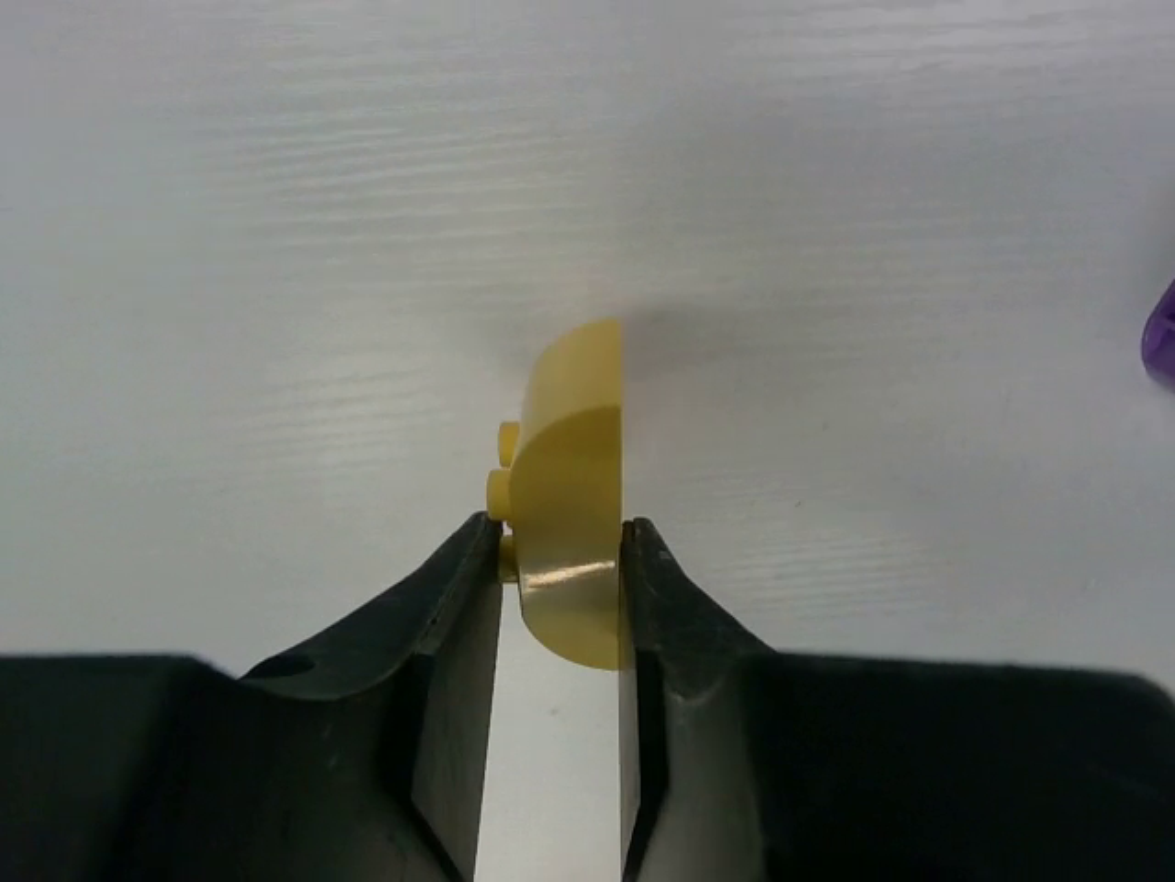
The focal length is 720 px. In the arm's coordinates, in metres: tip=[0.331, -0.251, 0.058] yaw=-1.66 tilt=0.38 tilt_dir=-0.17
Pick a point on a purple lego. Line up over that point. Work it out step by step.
Purple lego: pixel (1164, 368)
Spot straight below the gripper: (554, 534)
Error right in the picture: about 0.139 m
Error up in the picture: about 0.027 m
Picture right, in the arm's axes = (cos(yaw), sin(yaw)) = (cos(-1.66), sin(-1.66)) = (-0.089, -0.996)
Picture up, in the arm's axes = (-sin(yaw), cos(yaw)) = (0.996, -0.089)
Move = error right * picture right + error up * picture up = 0.139 * (-0.089, -0.996) + 0.027 * (0.996, -0.089) = (0.015, -0.141) m
Target = tip + move = (0.331, -0.251) + (0.015, -0.141) = (0.346, -0.392) m
Length of the move = sqrt(0.015^2 + (-0.141)^2) = 0.142 m
Lined up already (within 0.02 m)? 0.142 >= 0.02, so no
